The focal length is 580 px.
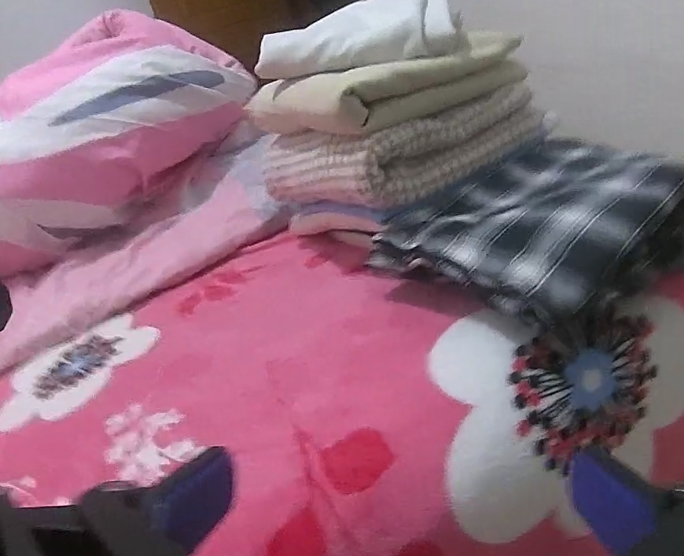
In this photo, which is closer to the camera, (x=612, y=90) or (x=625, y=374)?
(x=625, y=374)

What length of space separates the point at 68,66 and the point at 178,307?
44.9 centimetres

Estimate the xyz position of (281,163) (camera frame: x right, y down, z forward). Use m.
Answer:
(-0.066, -0.122, 0.617)

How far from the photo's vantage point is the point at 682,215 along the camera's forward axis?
344mm

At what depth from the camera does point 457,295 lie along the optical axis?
0.444 metres

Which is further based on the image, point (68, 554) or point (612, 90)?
point (612, 90)

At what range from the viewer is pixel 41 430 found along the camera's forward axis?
0.505 m

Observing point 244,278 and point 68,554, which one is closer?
point 68,554

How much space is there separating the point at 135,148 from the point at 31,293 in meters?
0.273

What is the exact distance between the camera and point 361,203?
19.54 inches

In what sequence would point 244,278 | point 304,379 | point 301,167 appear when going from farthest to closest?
point 244,278
point 301,167
point 304,379

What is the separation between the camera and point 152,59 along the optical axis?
804 millimetres

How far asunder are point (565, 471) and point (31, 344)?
2.217 ft

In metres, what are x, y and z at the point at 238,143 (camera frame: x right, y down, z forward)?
(-0.175, -0.224, 0.955)

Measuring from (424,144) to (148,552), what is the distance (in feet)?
1.507

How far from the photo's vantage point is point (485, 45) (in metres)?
0.517

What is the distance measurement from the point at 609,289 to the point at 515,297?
0.057 metres

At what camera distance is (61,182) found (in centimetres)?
78.0

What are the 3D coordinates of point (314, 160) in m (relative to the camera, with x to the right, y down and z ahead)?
(-0.027, -0.109, 0.538)

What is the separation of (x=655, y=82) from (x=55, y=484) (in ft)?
4.488

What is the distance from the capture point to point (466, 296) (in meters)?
0.438

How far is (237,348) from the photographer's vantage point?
1.677 ft

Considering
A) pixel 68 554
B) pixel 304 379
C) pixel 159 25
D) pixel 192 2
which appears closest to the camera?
pixel 68 554
